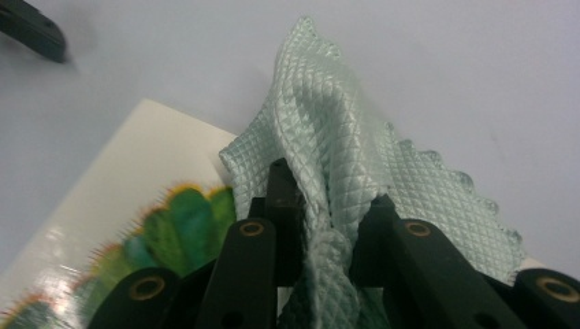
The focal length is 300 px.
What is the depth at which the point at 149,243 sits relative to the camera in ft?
0.35

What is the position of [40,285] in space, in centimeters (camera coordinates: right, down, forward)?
(-8.5, 4.1, 10.0)

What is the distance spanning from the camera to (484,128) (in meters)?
0.14

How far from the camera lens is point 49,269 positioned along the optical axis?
0.10m

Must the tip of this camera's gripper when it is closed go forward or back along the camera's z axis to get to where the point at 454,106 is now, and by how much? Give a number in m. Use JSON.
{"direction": "forward", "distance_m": 0.036}

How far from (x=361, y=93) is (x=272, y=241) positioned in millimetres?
54

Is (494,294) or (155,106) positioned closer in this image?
(494,294)

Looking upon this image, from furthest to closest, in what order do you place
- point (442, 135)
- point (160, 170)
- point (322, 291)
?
1. point (442, 135)
2. point (160, 170)
3. point (322, 291)

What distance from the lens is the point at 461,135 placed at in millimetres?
142

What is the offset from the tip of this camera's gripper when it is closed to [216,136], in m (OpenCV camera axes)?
(-0.039, -0.018, 0.013)

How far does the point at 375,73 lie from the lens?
0.516 ft

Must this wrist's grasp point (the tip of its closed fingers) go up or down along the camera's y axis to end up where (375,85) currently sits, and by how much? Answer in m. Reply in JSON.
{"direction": "up", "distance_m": 0.047}

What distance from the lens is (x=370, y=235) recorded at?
0.07m

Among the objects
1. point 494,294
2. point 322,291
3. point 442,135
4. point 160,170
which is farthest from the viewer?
point 442,135

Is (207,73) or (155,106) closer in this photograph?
(155,106)

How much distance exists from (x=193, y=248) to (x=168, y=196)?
0.02 metres

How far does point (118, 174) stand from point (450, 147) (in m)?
0.15

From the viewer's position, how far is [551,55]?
0.16m

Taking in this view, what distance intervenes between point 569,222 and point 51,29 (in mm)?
255

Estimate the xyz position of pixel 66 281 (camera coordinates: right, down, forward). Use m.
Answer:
(-0.076, 0.040, 0.101)

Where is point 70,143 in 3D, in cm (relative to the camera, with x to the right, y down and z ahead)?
(-10.5, -1.0, 14.1)

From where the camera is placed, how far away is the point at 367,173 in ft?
0.25

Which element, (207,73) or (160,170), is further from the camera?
(207,73)

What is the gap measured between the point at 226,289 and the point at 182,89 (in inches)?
5.00

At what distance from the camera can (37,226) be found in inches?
4.90

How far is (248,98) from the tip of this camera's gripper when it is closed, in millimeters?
63

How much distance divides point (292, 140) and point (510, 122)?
12.3 cm
